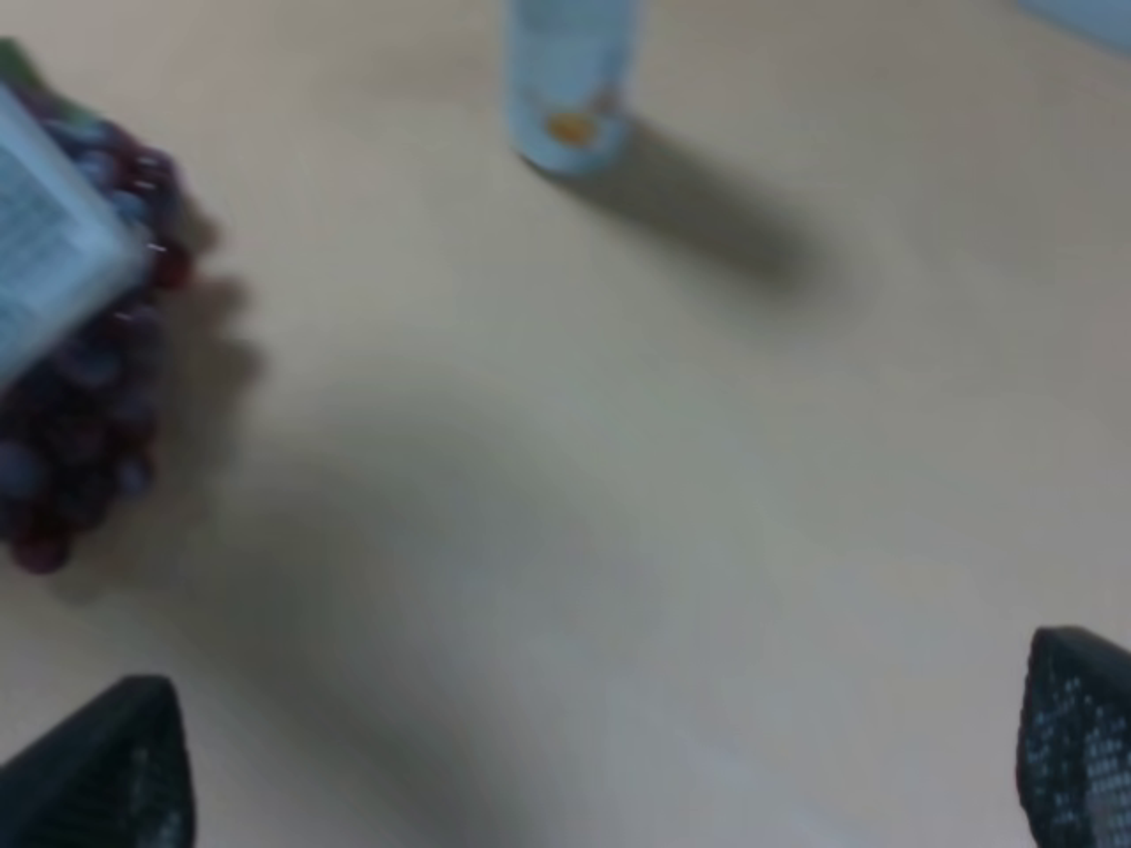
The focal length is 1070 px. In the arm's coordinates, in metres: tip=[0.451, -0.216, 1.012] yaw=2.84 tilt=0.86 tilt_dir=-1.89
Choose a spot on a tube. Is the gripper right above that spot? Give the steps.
Tube: pixel (571, 82)
Going straight down, the gripper lands: below the image
Gap right in the image ≈ 0.011 m
Gap up in the image ≈ 0.264 m
Image right, in the arm's axes = (cos(yaw), sin(yaw)) = (cos(2.84), sin(2.84)) = (-0.955, 0.297)
Image up, in the arm's axes = (-sin(yaw), cos(yaw)) = (-0.297, -0.955)
Move = gap right * image right + gap up * image up = 0.011 * (-0.955, 0.297) + 0.264 * (-0.297, -0.955) = (-0.089, -0.249) m
New position = tip + move = (0.451, -0.216) + (-0.089, -0.249) = (0.362, -0.465) m
Distance to move = sqrt((-0.089)^2 + (-0.249)^2) = 0.264 m
Lined up (within 0.02 m)? 0.264 >= 0.02, so no
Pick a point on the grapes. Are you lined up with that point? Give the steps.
Grapes: pixel (82, 426)
Going straight down, the gripper lands: below the image
Gap right in the image ≈ -0.144 m
Gap up in the image ≈ 0.126 m
Image right, in the arm's axes = (cos(yaw), sin(yaw)) = (cos(2.84), sin(2.84)) = (-0.955, 0.297)
Image up, in the arm's axes = (-sin(yaw), cos(yaw)) = (-0.297, -0.955)
Move = gap right * image right + gap up * image up = -0.144 * (-0.955, 0.297) + 0.126 * (-0.297, -0.955) = (0.100, -0.163) m
New position = tip + move = (0.451, -0.216) + (0.100, -0.163) = (0.551, -0.379) m
Distance to move = sqrt(0.100^2 + (-0.163)^2) = 0.191 m
Lined up (within 0.02 m)? 0.191 >= 0.02, so no
